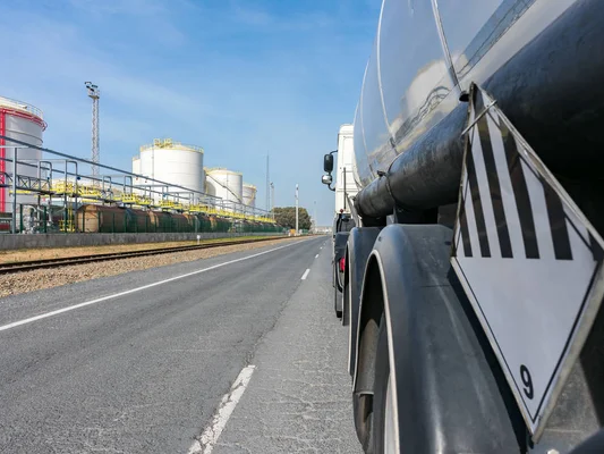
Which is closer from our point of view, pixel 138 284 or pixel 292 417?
pixel 292 417

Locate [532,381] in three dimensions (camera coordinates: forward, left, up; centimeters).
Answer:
(118, -56, -38)

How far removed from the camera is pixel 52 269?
16245mm

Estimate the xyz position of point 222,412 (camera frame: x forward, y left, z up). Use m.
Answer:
(4.00, 0.66, -1.55)

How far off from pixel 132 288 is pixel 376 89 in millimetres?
8925

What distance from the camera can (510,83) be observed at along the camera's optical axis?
51.4 inches

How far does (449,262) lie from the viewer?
177 centimetres

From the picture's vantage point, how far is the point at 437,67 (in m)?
2.39

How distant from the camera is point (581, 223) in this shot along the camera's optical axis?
3.34 ft

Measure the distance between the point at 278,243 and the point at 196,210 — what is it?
20.5m

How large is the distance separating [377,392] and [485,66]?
1432 millimetres

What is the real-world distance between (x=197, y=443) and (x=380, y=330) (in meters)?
1.98

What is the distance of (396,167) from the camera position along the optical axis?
3.01 meters

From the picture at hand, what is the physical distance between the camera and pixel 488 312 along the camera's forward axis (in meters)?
1.39

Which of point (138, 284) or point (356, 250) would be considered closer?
point (356, 250)

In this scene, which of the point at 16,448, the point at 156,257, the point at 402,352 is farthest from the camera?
the point at 156,257

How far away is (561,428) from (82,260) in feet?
68.1

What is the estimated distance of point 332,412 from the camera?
4.05 meters

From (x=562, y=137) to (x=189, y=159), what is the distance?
76037 mm

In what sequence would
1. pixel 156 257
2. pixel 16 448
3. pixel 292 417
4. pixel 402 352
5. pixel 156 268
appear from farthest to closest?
pixel 156 257 → pixel 156 268 → pixel 292 417 → pixel 16 448 → pixel 402 352

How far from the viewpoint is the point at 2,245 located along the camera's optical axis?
2281 cm

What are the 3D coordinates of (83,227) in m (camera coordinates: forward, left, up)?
(33.05, 15.16, -0.04)

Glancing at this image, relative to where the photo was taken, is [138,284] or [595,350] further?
[138,284]
